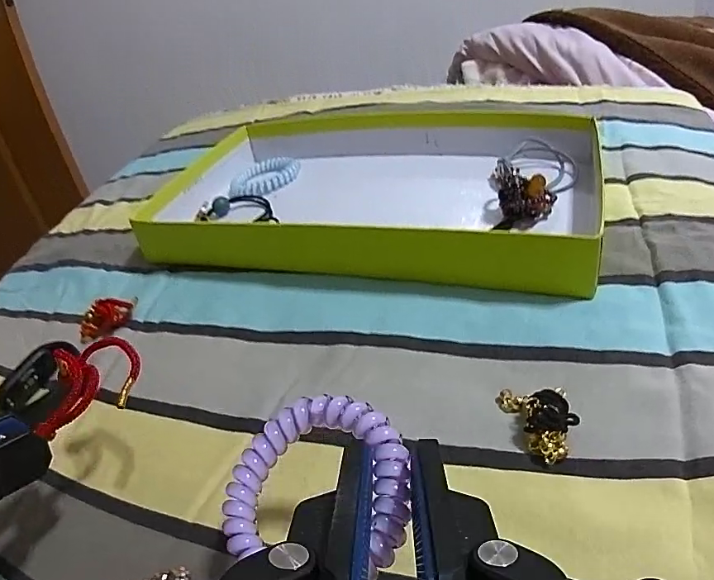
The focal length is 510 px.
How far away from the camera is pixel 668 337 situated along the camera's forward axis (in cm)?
18.5

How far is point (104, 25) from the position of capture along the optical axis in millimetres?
1110

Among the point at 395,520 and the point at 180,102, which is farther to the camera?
the point at 180,102

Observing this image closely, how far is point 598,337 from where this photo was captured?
0.195m

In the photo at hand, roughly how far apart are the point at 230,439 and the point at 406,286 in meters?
0.110

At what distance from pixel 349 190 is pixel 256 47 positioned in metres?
1.108

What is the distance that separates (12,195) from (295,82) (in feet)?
2.610

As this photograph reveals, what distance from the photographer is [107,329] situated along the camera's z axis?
0.889ft

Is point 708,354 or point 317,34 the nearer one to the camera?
point 708,354

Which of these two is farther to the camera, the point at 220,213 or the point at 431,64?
the point at 431,64

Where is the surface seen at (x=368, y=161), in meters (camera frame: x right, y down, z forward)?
(0.008, -0.095, 0.367)

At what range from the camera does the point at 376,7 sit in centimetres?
122.9

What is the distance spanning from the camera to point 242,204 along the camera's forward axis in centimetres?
35.1

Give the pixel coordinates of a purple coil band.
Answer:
(306, 425)

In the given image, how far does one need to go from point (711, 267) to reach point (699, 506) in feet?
0.430

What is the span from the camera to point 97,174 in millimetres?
1354

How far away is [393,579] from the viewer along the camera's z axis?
0.138m

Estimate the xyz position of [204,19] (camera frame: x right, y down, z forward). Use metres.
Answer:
(-0.407, -0.718, 1.167)
